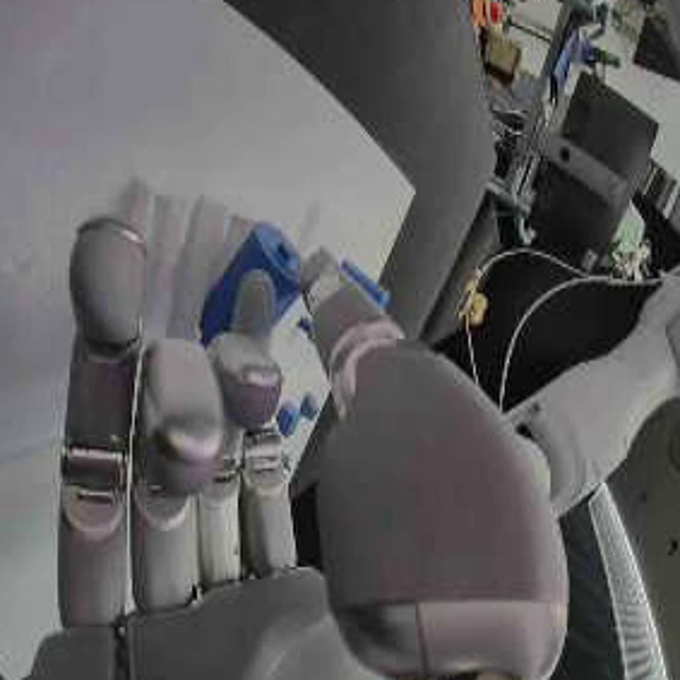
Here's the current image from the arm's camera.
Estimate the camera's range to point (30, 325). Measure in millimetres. 86 mm
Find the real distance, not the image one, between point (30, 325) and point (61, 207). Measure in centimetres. 3.9 cm
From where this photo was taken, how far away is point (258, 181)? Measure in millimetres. 154 mm
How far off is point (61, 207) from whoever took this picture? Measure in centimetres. 8.2 cm
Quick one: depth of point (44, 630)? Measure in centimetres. 13.0 cm
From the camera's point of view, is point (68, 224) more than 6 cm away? yes
